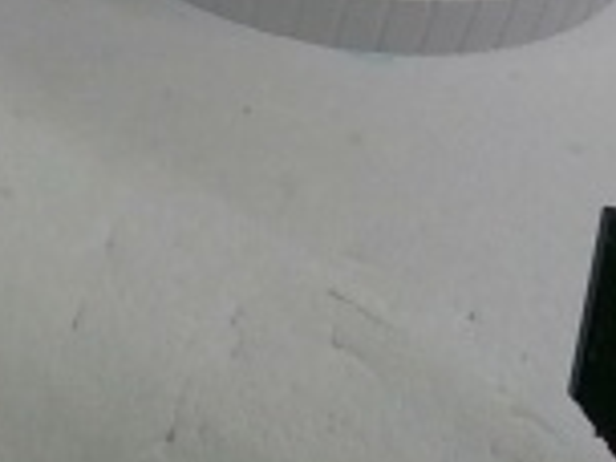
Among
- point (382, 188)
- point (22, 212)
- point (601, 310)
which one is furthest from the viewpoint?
point (382, 188)

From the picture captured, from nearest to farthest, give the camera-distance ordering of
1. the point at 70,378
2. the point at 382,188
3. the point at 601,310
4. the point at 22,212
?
the point at 601,310 < the point at 70,378 < the point at 22,212 < the point at 382,188

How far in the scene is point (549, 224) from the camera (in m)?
0.188

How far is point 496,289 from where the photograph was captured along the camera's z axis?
0.570 ft

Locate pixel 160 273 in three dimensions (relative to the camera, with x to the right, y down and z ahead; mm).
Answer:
(-27, 8, 161)

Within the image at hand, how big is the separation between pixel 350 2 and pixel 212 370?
0.099 meters

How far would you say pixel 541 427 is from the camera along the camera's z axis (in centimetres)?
15.5

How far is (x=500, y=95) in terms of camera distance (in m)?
0.213

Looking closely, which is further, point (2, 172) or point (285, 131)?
point (285, 131)

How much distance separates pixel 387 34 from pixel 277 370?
3.74 inches

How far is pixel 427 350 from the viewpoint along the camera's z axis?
16.1 centimetres

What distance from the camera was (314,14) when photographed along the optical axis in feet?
0.686

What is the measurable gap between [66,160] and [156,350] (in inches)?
1.89

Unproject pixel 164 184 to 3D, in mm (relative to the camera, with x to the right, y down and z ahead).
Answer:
(-29, -9, 175)

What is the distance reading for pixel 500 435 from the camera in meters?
0.153

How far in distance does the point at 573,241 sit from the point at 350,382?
61 mm

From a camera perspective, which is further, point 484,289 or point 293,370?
point 484,289

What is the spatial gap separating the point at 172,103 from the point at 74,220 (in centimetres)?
3.9

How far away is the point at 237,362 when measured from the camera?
151 millimetres

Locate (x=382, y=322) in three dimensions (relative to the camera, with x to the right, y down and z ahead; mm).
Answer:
(13, 17, 164)

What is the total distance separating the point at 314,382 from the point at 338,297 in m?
0.020

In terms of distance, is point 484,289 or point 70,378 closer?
point 70,378

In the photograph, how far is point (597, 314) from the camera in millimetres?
110
